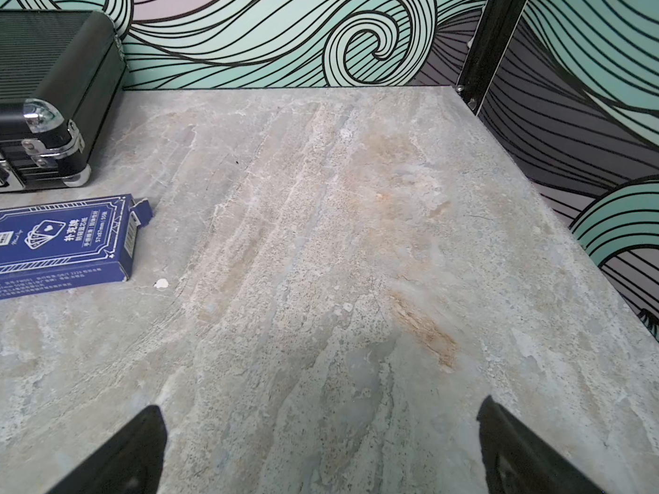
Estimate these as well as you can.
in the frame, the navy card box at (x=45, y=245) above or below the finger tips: above
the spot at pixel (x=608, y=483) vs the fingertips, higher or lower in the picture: lower
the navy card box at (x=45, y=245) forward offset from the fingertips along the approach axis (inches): 4
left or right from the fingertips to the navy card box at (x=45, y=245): left
